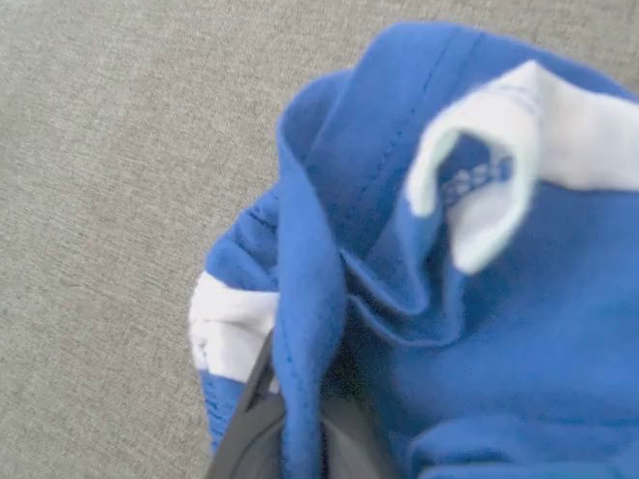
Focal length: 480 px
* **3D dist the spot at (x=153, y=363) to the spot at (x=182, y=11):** 14.3 cm
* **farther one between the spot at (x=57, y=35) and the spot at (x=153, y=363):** the spot at (x=57, y=35)
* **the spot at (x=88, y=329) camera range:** 15.8 cm
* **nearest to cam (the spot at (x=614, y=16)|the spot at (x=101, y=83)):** the spot at (x=614, y=16)
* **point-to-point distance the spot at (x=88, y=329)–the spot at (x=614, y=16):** 18.9 cm
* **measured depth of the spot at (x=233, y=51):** 18.4 cm
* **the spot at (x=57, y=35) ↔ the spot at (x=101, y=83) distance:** 4.7 cm
